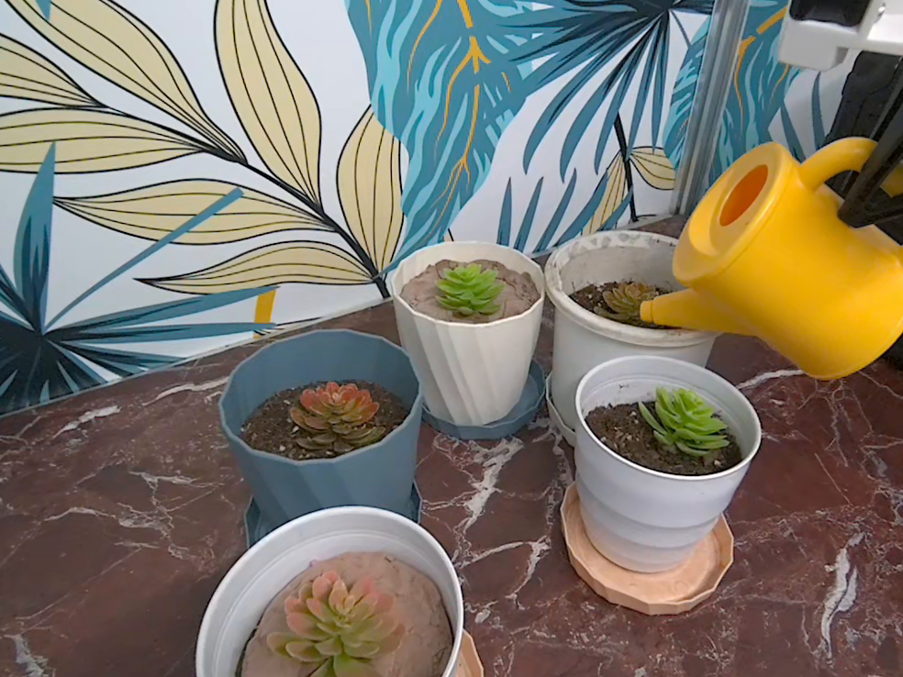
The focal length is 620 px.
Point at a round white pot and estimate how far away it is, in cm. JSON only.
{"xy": [472, 357], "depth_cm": 51.5}
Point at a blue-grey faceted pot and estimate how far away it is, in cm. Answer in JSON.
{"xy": [294, 487], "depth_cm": 39.0}
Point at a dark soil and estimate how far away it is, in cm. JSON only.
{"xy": [618, 426], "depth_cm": 47.5}
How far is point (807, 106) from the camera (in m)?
0.819
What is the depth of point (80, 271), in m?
0.573
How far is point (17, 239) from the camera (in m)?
0.533
